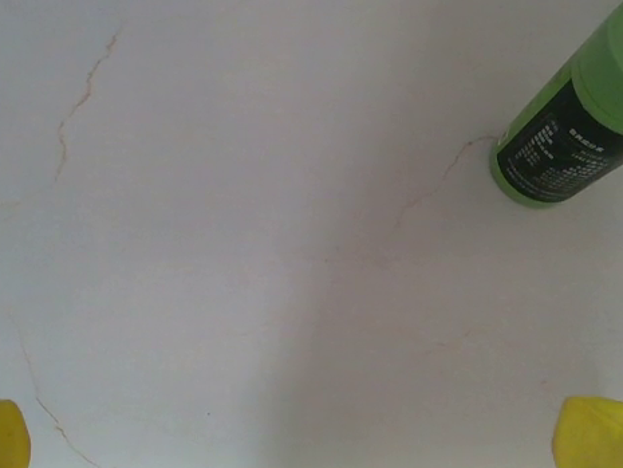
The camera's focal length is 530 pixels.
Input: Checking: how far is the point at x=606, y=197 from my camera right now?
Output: Its depth is about 29.1 cm.
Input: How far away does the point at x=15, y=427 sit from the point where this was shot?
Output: Its depth is about 8.9 cm.
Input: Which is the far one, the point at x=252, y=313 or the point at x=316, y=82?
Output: The point at x=316, y=82 sits farther back.
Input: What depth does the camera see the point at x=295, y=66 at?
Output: About 29.7 cm from the camera.
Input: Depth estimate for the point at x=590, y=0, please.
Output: It's 33.0 cm away.
